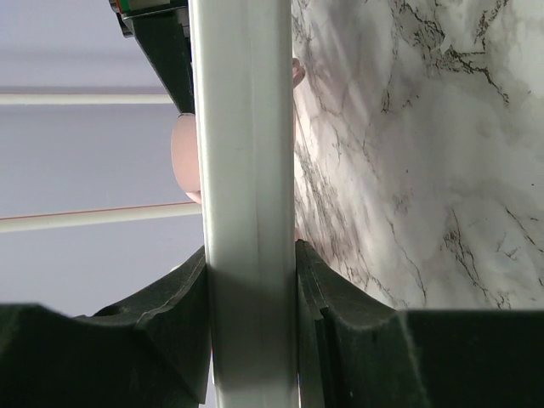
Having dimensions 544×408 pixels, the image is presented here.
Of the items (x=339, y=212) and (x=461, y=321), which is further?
(x=339, y=212)

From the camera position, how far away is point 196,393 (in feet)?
0.313

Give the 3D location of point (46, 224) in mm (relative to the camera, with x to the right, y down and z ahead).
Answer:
(-367, 27, 530)

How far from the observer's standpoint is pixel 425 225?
6.99 inches

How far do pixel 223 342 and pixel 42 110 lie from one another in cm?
90.6

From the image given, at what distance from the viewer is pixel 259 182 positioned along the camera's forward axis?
105 millimetres

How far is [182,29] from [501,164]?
0.518 ft

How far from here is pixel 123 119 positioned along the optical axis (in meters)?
0.833

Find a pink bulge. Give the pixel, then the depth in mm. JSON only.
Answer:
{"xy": [184, 153], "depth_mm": 156}

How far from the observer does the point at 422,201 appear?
178mm

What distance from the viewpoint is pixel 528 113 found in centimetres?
11.9

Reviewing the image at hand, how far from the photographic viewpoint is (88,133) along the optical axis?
0.797 metres

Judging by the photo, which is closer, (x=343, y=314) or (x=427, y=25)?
(x=343, y=314)

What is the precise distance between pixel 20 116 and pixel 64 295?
442 mm

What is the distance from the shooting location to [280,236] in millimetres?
107

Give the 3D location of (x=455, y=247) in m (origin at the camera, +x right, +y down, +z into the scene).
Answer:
(0.087, 0.019, 0.159)

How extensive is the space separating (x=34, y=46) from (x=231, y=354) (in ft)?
2.714
